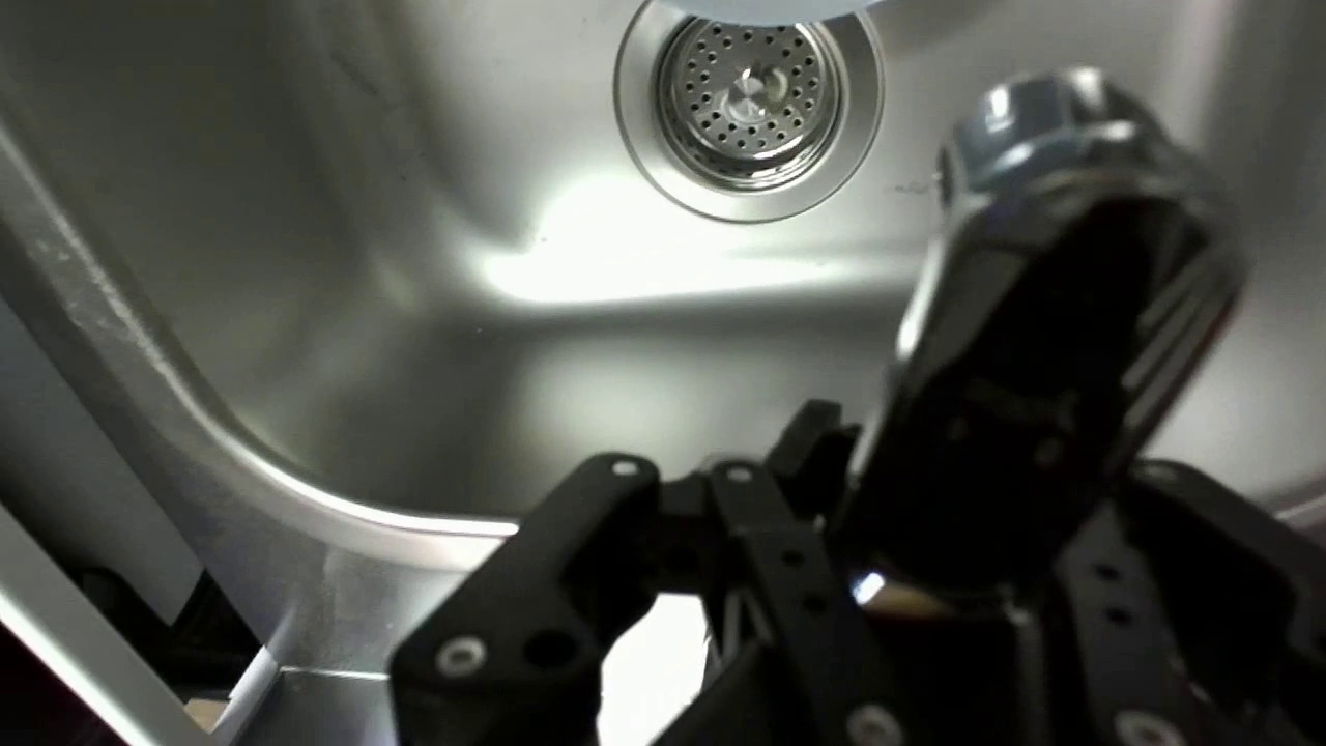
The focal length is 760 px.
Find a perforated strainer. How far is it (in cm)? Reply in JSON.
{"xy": [748, 76], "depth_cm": 35.5}
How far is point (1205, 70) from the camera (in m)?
0.321
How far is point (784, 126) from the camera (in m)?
0.366
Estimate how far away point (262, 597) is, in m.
0.355
